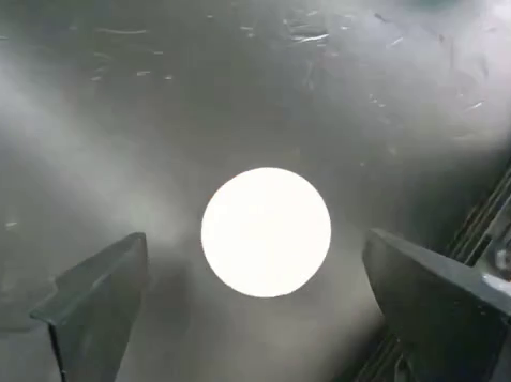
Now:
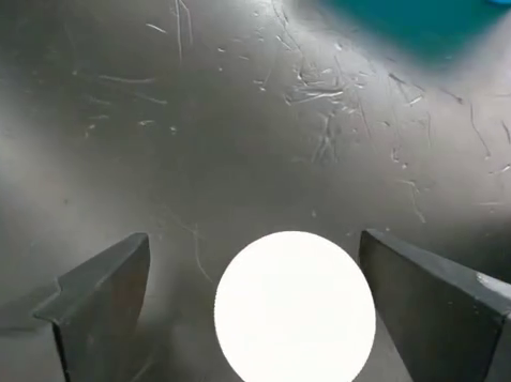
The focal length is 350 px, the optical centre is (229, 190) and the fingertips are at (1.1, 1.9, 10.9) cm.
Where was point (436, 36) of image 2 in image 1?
out of view
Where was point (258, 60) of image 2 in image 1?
[247, 5]
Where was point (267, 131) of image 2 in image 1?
[255, 76]
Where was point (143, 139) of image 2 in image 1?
[143, 90]
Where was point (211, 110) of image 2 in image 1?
[204, 58]
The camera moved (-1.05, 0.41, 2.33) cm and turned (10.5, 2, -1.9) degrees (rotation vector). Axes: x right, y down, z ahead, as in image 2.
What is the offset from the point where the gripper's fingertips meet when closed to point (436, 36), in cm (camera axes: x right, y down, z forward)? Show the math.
Match in image 1: out of view, so can't triangulate
Depth by eye ~ 20.0 cm
Right of the camera ~ 12.0 cm
Down from the camera ~ -8.9 cm
Offset = (right, down, depth) - fingertips = (12.0, -8.9, 20.0) - (1.1, 1.9, 10.9) = (10.9, -10.8, 9.1) cm
If I closed now, would that point be between the fingertips? no
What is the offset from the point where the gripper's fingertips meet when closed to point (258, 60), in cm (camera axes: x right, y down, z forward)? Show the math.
Match in image 1: (247, 5)
Lens distortion: small
Without the rotation = (247, 5) rotated by (-10.5, -2, 1.9) degrees = (239, 81)
Disparity in y = 81 - 60 = 21 px
Pixels from centre = 81 - 190 = -109 px
Depth = (focal length * move down - pixels from centre * move ahead) / disparity = (350 * 0.41 - (-109) * 2.33) / 21 = (143.5 - (-253.97)) / 21 = 397.47 / 21 = 18.9 cm
Right of the camera = (x - centre x) * depth / focal length = (258 - 229) * 18.9 / 350 = 1.6 cm
Down from the camera = (y - centre y) * depth / focal length = (60 - 190) * 18.9 / 350 = -7.0 cm
Offset = (right, down, depth) - fingertips = (1.6, -7.0, 18.9) - (1.1, 1.9, 10.9) = (0.5, -8.9, 8.0) cm
If I closed now, would that point be between the fingertips? no
